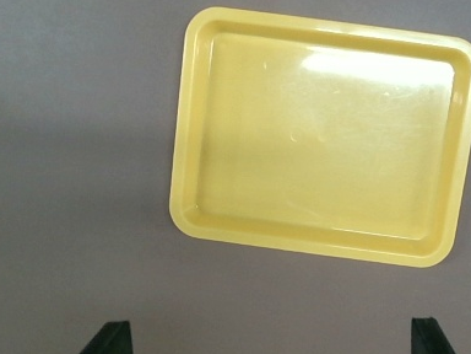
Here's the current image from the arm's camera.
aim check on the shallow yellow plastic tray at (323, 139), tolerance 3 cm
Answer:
no
